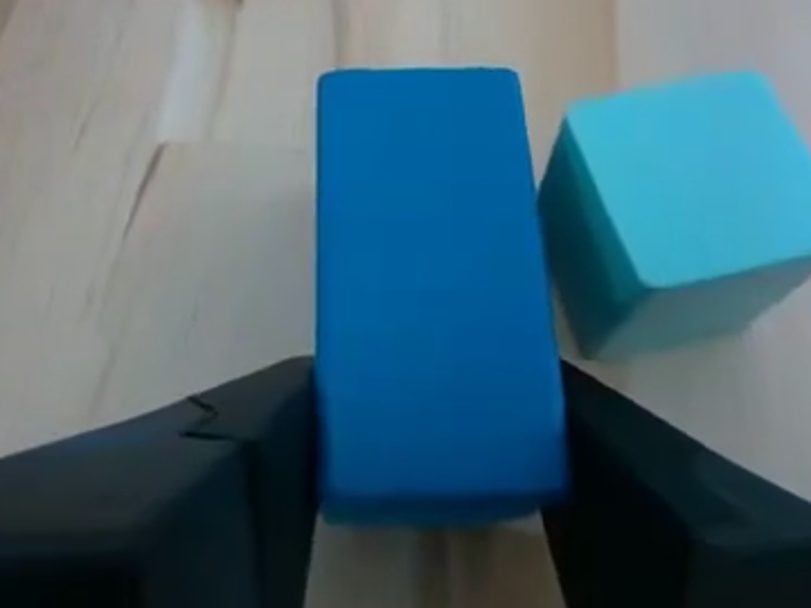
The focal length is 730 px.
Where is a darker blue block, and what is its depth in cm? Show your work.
Position in the image: (435, 284)
Opposite edges: (315, 301), (549, 293)
Size in the image = √((549 − 315)² + (301 − 293)²) = 234 px
Actual size ≈ 2.8 cm
Distance from the camera = focal length × actual size / size in the image = 730 × 2.8 / 234 = 8.7 cm
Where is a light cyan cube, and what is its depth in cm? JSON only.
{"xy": [683, 228], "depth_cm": 9.5}
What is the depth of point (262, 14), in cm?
15.3
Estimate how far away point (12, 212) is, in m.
0.14
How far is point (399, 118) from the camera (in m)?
0.10
